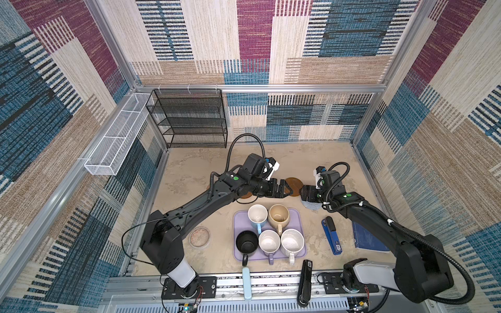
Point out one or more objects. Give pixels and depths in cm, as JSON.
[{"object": "beige ceramic mug", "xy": [278, 216], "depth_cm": 91.4}, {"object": "white mug blue handle", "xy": [257, 214], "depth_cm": 91.1}, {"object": "white speckled mug", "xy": [292, 240], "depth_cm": 84.4}, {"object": "blue black stapler", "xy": [330, 230], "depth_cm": 83.7}, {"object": "black mug", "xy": [247, 241], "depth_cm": 84.1}, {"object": "lavender plastic tray", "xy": [242, 222], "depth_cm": 90.3}]
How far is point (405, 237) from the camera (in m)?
0.45
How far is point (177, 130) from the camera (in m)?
1.15
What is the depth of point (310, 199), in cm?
78.3
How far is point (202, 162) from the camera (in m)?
1.15
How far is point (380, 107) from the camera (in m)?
1.02
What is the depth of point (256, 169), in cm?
62.9
